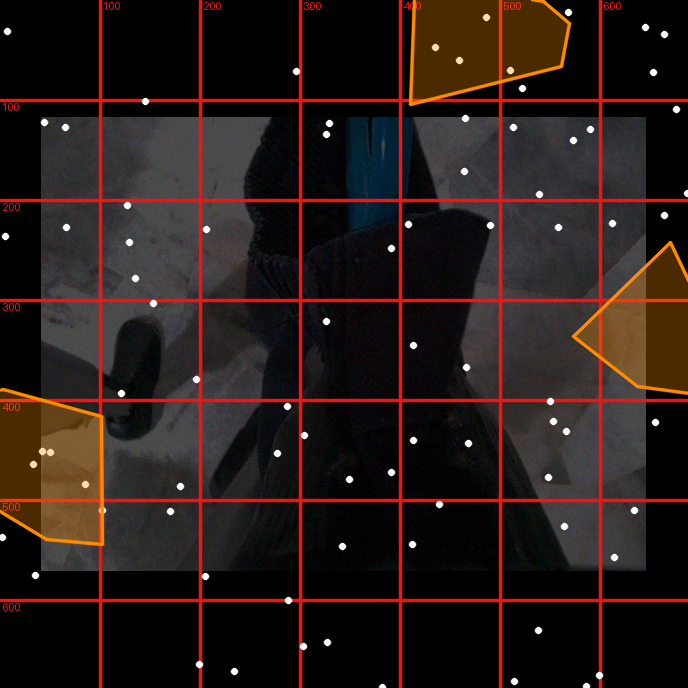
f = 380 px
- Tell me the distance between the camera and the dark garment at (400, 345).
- 61 mm
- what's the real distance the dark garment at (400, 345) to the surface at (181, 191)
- 693 mm
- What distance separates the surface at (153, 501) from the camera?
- 636 mm
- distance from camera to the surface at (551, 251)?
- 697 mm
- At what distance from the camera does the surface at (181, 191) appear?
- 643 mm
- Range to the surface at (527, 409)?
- 700 mm
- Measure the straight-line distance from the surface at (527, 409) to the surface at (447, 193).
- 417 mm
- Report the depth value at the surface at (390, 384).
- 61 mm
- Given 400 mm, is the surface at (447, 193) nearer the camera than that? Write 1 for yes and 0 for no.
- 0
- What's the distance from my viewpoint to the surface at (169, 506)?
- 638 mm
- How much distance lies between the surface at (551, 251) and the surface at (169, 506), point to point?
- 803 mm
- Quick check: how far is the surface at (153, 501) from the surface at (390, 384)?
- 710 mm
